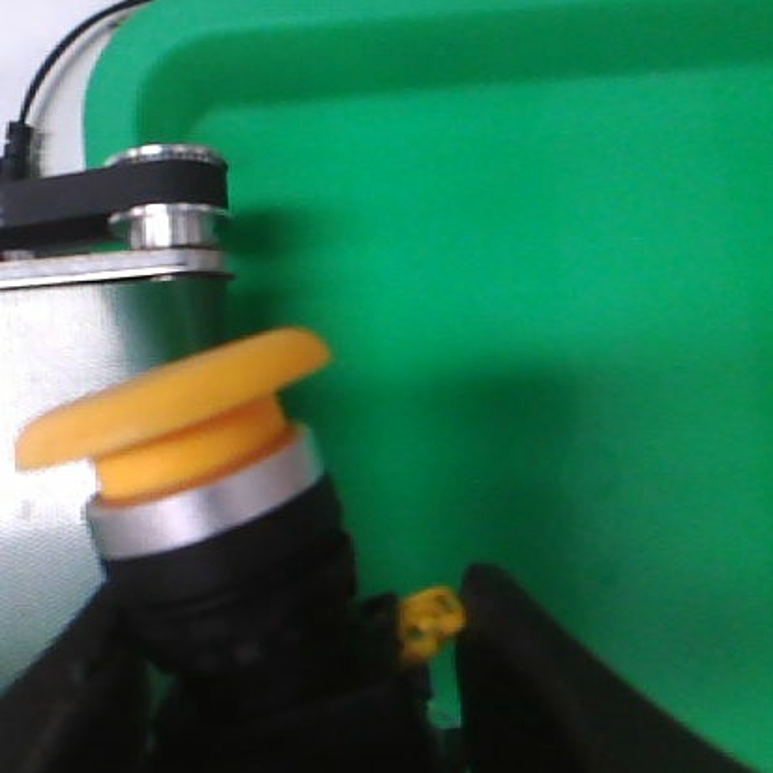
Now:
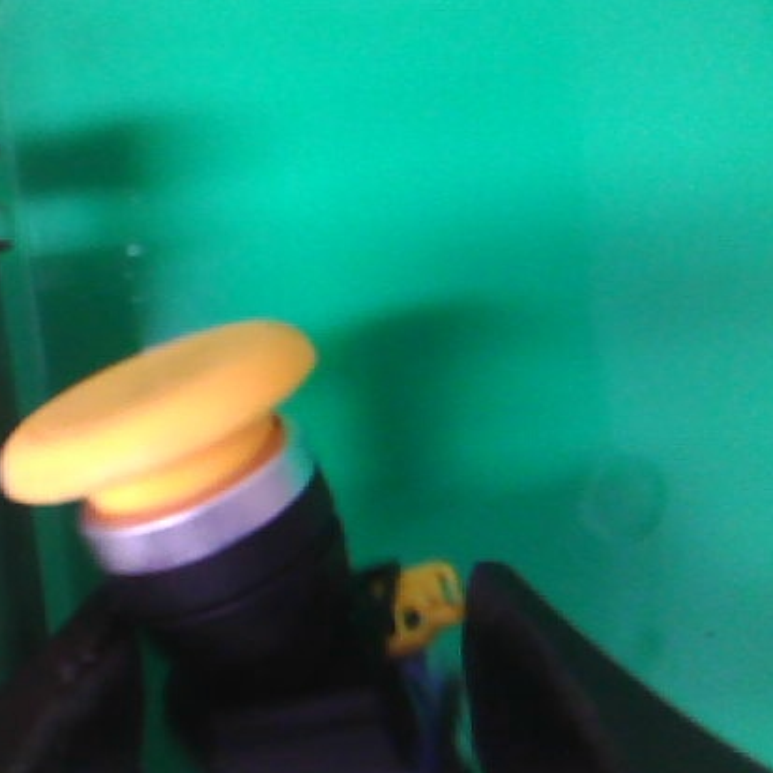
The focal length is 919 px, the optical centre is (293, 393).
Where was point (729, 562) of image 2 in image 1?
[676, 527]
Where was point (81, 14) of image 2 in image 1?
[247, 139]
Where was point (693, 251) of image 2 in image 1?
[653, 311]
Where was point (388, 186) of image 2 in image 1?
[446, 259]
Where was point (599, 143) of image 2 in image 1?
[589, 236]
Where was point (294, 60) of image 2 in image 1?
[386, 174]
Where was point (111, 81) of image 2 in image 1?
[264, 183]
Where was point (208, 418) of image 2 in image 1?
moved
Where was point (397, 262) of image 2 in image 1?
[450, 310]
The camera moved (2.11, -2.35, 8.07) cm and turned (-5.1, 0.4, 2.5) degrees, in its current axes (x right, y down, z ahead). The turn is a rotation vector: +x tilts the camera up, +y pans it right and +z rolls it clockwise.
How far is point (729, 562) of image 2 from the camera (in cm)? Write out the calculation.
Match in image 1: (676, 527)
Lens distortion: small
Corrected for the turn = (676, 527) rotated by (5.1, -0.4, -2.5) degrees = (669, 428)
Parallax in y = 428 - 562 = -134 px
Pixels from centre = 428 - 393 = 35 px
Depth = (focal length * move down - pixels from centre * move ahead) / parallax = (919 * (-2.35) - 35 * 8.07) / (-134) = (-2159.65 - 282.45) / (-134) = -2442.1 / (-134) = 18.2 cm
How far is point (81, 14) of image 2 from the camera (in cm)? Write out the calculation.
Match in image 1: (247, 139)
Lens distortion: small
Corrected for the turn = (247, 139) rotated by (5.1, -0.4, -2.5) degrees = (226, 51)
Parallax in x = 226 - 81 = 145 px
Pixels from centre = 226 - 293 = -67 px
Depth = (focal length * move right - pixels from centre * move ahead) / parallax = (919 * 2.11 - (-67) * 8.07) / 145 = (1939.09 - (-540.69)) / 145 = 2479.78 / 145 = 17.1 cm
